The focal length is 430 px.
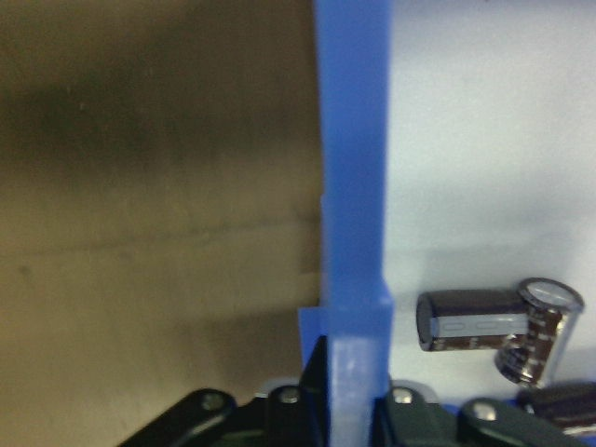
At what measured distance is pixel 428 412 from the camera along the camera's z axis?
108 mm

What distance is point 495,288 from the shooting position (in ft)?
0.71

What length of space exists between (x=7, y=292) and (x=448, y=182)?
241 millimetres

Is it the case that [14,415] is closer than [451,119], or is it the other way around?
[451,119]

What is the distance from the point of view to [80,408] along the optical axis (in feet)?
0.88

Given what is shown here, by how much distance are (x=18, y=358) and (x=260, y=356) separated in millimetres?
141

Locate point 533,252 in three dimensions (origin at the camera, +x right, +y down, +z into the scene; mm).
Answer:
(114, 14, 213)

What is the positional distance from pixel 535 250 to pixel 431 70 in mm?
102

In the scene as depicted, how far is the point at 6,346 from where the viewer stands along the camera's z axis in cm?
24.8

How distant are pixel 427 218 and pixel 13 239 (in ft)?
0.70

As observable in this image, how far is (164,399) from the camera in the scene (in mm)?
272

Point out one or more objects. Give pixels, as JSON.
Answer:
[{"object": "black cylinder", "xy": [470, 321]}]

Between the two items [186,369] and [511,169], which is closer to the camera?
[511,169]

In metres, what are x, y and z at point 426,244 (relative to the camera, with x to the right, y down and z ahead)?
(0.060, 0.010, 0.209)

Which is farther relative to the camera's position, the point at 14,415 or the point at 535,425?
the point at 14,415

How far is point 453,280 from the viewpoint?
0.708ft

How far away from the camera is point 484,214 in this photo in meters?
0.20

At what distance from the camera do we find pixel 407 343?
23.7 centimetres
